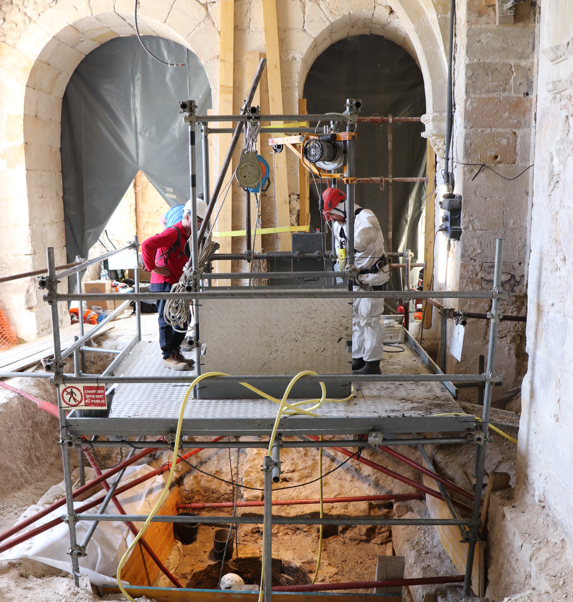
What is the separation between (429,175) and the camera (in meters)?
7.42

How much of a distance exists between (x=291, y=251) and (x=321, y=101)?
389 cm

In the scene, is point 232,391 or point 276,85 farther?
point 276,85

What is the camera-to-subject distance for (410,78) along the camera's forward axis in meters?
7.93

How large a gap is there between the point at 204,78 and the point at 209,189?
3.79 m

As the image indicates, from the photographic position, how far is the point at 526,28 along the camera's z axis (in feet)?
16.5

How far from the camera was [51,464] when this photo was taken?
572 centimetres

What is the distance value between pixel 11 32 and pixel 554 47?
22.9ft

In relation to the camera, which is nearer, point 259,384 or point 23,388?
point 259,384

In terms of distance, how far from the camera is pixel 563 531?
2.72 m

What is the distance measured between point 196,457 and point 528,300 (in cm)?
410

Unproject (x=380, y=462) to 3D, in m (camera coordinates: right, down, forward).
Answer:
(0.98, 1.68, 5.51)

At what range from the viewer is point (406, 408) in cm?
374

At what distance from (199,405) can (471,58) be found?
411 centimetres

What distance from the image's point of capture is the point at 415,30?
5812 millimetres

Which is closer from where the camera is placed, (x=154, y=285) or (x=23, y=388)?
(x=154, y=285)

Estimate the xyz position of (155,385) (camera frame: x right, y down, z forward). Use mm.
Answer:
(-1040, 673, 4199)

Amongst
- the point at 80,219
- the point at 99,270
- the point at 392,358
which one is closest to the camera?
the point at 392,358

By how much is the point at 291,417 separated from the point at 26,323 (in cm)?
564

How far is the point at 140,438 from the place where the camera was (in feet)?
18.3

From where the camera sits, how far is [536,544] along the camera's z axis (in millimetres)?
2766

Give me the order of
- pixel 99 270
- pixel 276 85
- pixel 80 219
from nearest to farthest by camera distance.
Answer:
pixel 276 85
pixel 80 219
pixel 99 270

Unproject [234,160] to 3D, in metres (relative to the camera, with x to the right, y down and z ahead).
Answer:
(-0.66, -1.78, 6.72)
